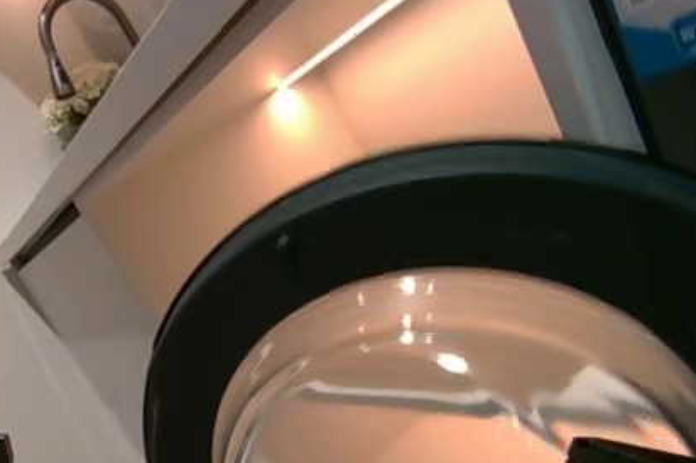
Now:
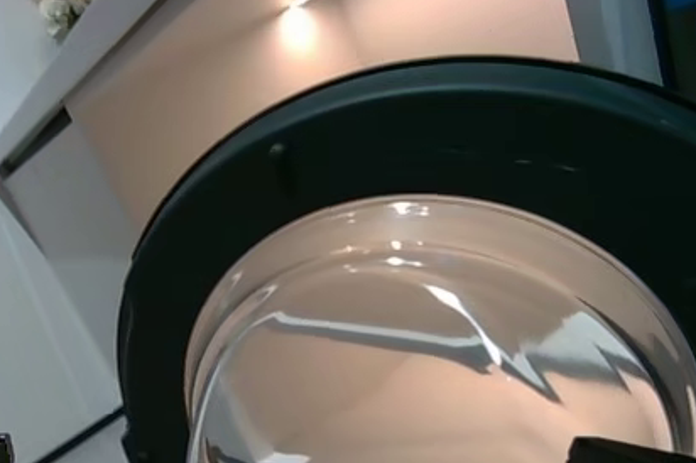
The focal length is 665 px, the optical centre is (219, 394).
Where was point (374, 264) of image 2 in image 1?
[388, 338]
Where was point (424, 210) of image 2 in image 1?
[430, 283]
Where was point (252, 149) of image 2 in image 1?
[261, 241]
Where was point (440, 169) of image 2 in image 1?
[441, 246]
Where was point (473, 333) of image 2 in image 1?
[488, 393]
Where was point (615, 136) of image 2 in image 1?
[605, 202]
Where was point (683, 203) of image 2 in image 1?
[679, 258]
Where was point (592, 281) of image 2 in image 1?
[601, 337]
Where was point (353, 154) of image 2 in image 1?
[358, 238]
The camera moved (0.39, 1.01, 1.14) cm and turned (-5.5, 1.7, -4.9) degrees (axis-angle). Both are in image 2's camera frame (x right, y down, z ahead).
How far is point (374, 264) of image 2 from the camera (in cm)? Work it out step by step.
Match in image 1: (388, 338)
Lens distortion: small
Corrected for the turn = (388, 338) rotated by (5.5, -1.7, 4.9) degrees = (376, 288)
Shift in y = 288 - 264 = 24 px
Pixels from centre = 288 - 394 = -106 px
Depth = (focal length * move down - pixels from centre * move ahead) / shift = (665 * 1.01 - (-106) * 1.14) / 24 = (671.65 - (-120.84)) / 24 = 792.49 / 24 = 33.0 cm
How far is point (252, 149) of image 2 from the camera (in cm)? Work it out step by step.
Match in image 1: (261, 241)
Lens distortion: small
Corrected for the turn = (261, 241) rotated by (5.5, -1.7, 4.9) degrees = (258, 176)
Shift in y = 176 - 149 = 27 px
Pixels from centre = 176 - 394 = -218 px
Depth = (focal length * move down - pixels from centre * move ahead) / shift = (665 * 1.01 - (-218) * 1.14) / 27 = (671.65 - (-248.52)) / 27 = 920.17 / 27 = 34.1 cm
